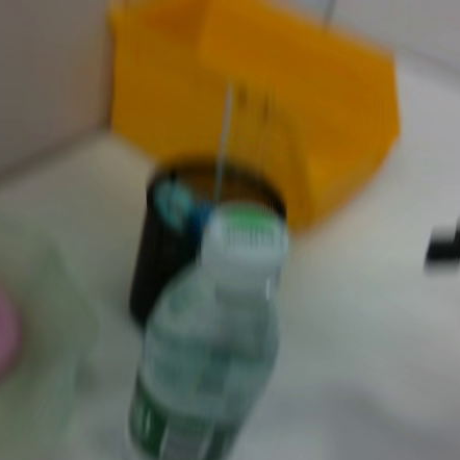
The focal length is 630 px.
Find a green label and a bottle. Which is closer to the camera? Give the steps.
Green label: pixel (183, 442), depth ≈ 30.4 cm
Bottle: pixel (211, 328), depth ≈ 25.0 cm
Comparison: 25.0 < 30.4
Answer: bottle
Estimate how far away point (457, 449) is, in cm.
38.8
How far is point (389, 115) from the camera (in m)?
0.53
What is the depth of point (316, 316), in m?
0.45
